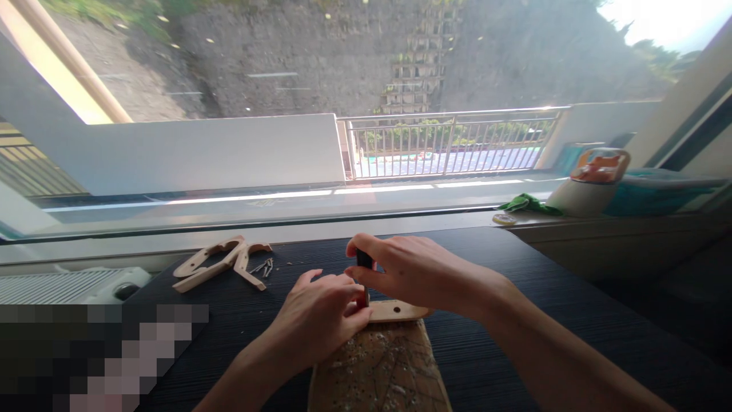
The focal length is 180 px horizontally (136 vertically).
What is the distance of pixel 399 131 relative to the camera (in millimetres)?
2631

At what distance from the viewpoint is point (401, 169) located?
9.353ft

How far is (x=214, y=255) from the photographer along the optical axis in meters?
0.424

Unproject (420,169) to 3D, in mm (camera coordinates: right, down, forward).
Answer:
(810, -817, 2899)

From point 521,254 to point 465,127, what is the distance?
301.5 cm

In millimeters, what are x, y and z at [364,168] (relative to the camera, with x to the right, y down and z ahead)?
(-79, -819, 2814)

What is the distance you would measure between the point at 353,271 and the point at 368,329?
0.382 ft

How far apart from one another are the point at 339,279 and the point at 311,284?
0.110 ft

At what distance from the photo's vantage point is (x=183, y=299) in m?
0.311

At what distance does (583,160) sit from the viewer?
500 millimetres

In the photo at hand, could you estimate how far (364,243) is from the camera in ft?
0.575

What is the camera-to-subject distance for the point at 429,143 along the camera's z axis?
2804 mm

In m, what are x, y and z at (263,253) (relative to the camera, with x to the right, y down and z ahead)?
(-0.244, 0.140, 0.418)

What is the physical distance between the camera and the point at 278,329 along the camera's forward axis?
16.0cm

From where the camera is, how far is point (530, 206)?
0.539 meters
